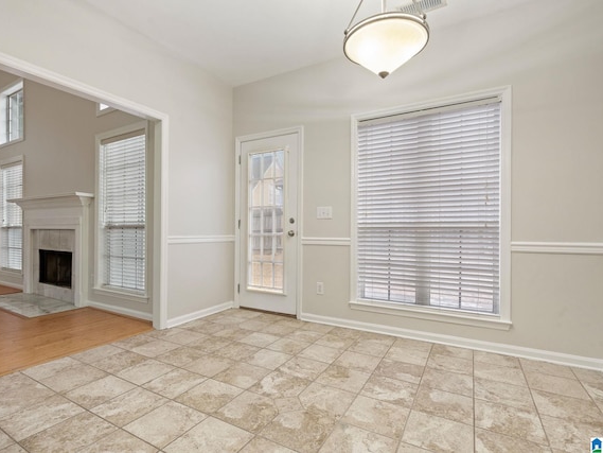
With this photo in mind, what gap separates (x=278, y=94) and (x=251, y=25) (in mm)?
937

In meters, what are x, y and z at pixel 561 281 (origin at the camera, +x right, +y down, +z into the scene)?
(2.04, 0.43, 2.52)

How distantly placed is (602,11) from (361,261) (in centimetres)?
272

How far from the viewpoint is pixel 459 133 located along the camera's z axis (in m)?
2.89

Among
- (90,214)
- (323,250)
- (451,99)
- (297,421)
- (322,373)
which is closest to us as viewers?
(297,421)

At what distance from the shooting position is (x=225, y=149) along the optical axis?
4031 mm

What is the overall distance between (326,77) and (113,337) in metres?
3.50

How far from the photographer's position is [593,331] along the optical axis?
242 cm

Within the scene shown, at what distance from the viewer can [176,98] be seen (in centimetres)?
339

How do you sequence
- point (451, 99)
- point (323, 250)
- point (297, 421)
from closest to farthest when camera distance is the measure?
point (297, 421), point (451, 99), point (323, 250)

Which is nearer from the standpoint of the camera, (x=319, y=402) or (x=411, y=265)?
(x=319, y=402)

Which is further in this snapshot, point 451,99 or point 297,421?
point 451,99

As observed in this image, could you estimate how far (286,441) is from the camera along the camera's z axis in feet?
5.06

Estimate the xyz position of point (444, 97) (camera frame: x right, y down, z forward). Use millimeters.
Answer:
(1309, -1187, 2897)

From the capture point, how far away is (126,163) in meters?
3.85

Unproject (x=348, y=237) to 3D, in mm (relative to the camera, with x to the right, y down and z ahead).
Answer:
(498, 114, 3362)

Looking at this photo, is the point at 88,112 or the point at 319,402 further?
the point at 88,112

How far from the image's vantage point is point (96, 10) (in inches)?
103

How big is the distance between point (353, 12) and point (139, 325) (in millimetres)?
3772

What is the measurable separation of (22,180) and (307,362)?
586 centimetres

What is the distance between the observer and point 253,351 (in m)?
2.66

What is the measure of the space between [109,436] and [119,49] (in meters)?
3.07

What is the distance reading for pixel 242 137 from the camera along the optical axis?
13.2 ft
